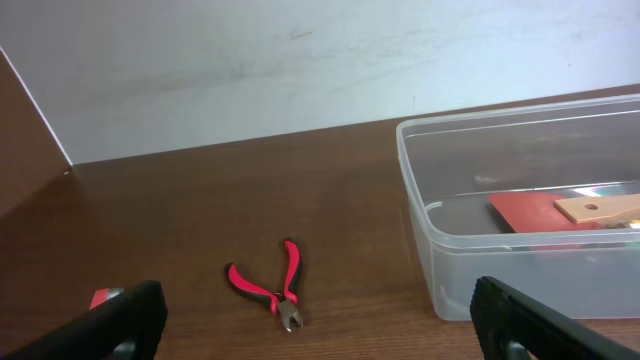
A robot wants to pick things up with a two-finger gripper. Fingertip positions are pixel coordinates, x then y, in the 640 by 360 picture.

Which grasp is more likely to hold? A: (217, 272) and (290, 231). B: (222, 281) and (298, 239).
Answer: B

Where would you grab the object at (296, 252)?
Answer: [[223, 288], [307, 278]]

